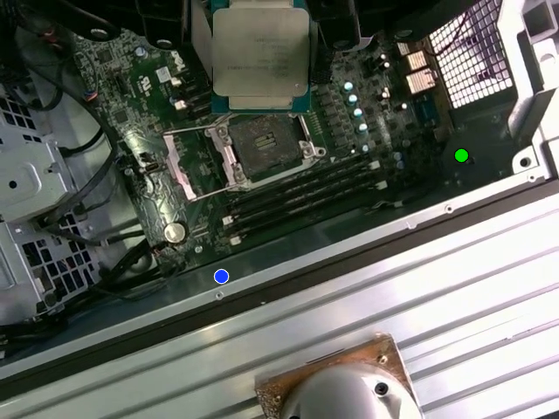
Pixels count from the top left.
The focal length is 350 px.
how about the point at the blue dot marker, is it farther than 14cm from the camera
yes
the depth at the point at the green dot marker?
26.8cm
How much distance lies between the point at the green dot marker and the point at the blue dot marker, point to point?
20.9cm
